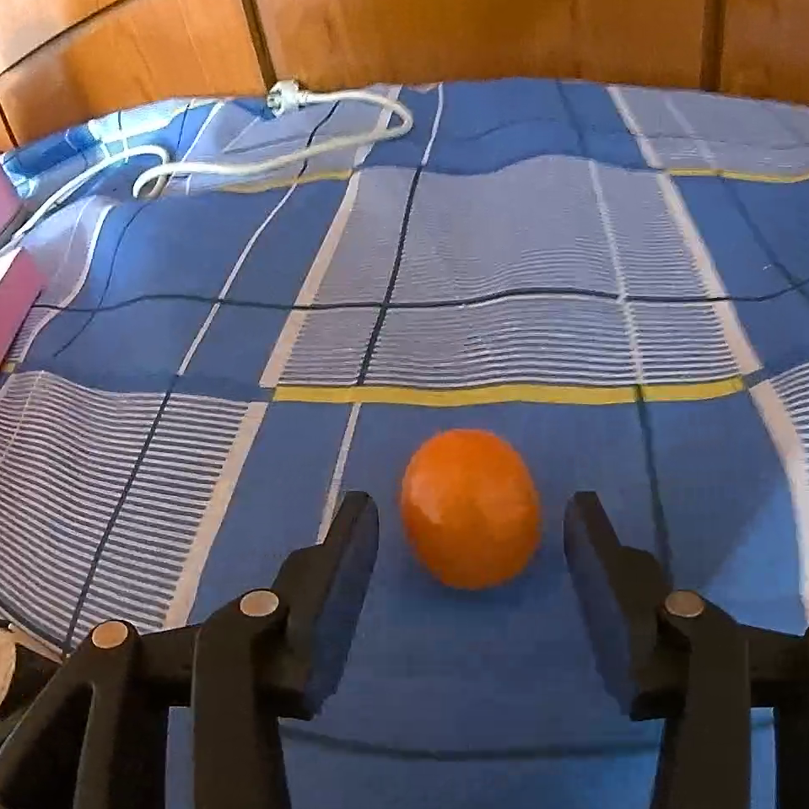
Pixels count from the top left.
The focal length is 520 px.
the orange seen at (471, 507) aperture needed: 3 centimeters
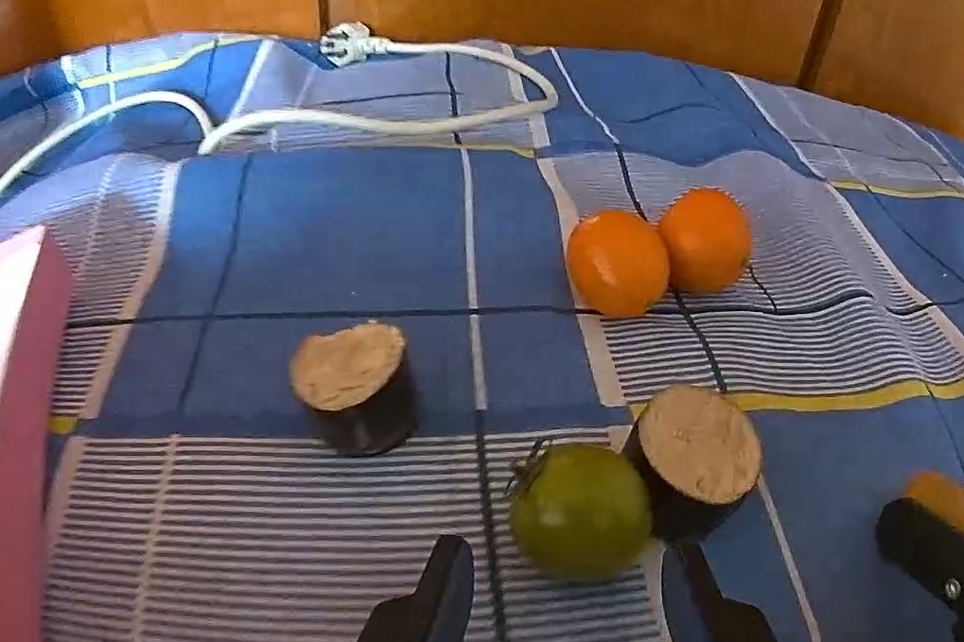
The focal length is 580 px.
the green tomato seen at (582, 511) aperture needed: 3 centimeters
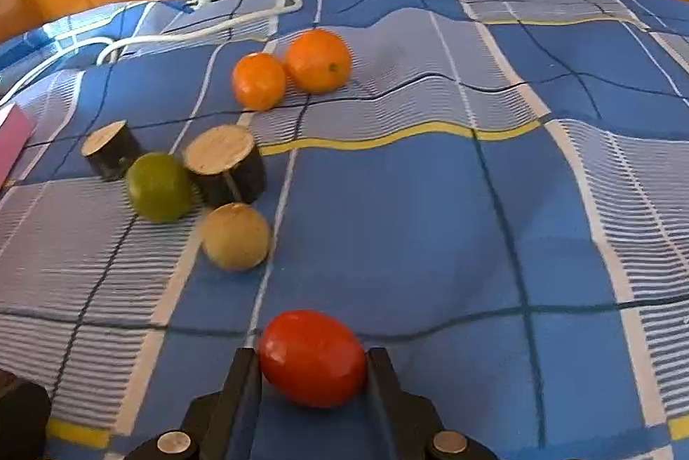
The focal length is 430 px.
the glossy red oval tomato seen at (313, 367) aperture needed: 3 centimeters
